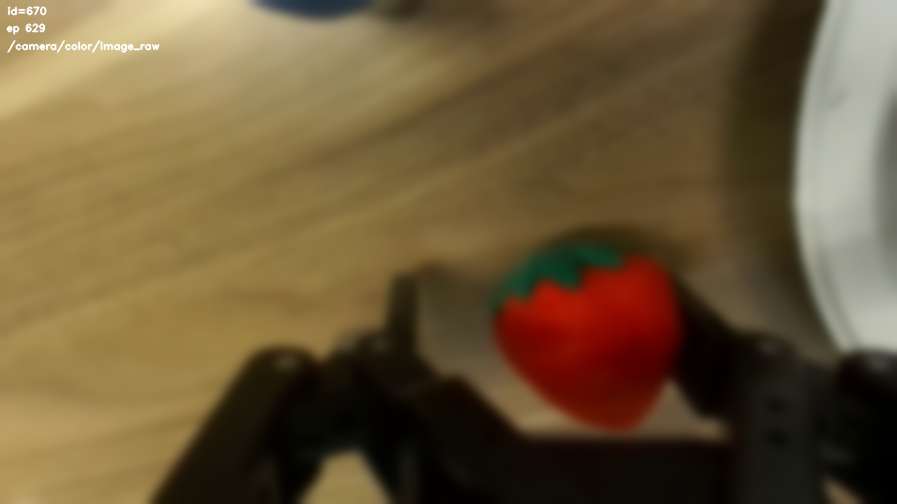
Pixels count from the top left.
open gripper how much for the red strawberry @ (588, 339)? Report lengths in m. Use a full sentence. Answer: A gripper closing on the red strawberry @ (588, 339) needs an opening of about 0.044 m.
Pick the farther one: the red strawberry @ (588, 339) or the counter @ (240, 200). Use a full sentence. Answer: In this photo, of the red strawberry @ (588, 339) and the counter @ (240, 200), the more distant one is the counter.
